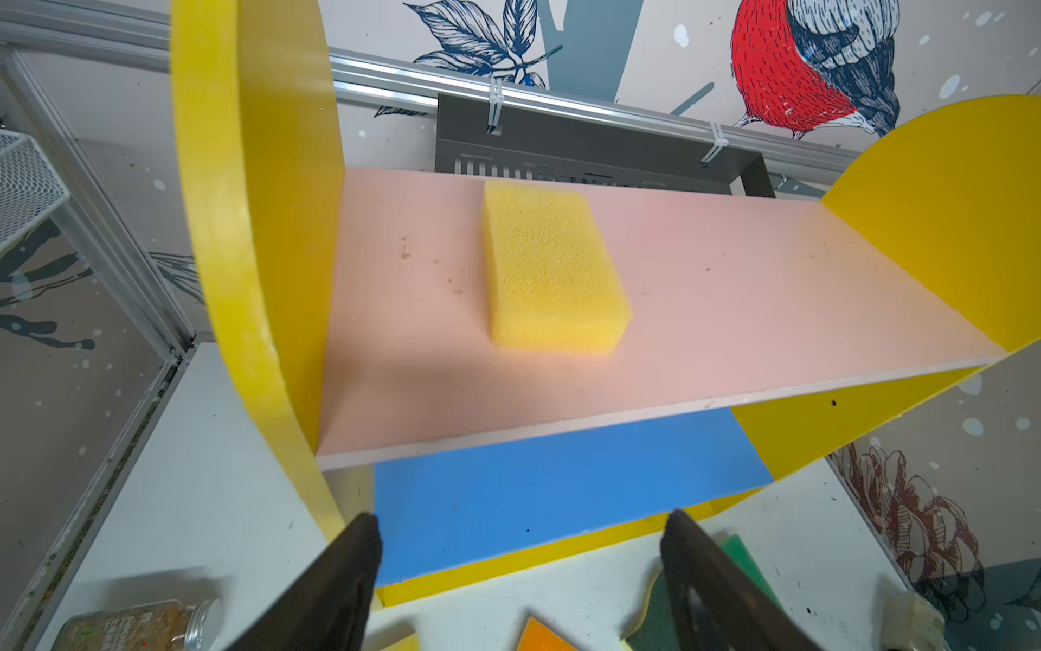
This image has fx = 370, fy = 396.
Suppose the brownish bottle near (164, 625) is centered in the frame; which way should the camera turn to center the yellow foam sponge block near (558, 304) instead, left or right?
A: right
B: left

A

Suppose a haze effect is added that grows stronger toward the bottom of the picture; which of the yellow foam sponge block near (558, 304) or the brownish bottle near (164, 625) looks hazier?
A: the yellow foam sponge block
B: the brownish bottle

B

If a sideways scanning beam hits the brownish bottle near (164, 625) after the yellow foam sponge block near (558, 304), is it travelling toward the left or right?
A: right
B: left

B

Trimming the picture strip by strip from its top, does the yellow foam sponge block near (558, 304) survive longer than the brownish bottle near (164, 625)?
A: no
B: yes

A

